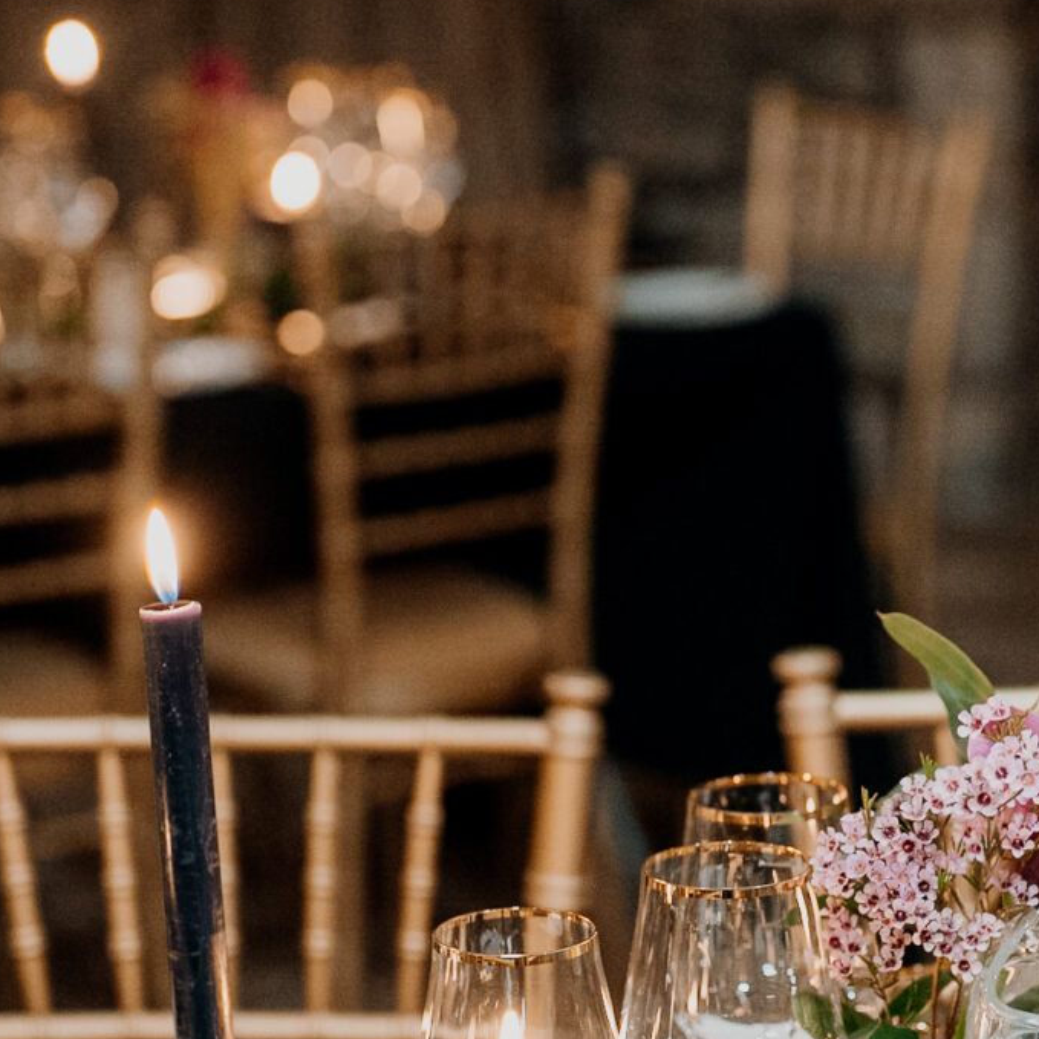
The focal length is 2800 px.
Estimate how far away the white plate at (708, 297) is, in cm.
403.1
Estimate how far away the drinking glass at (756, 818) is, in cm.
123.2
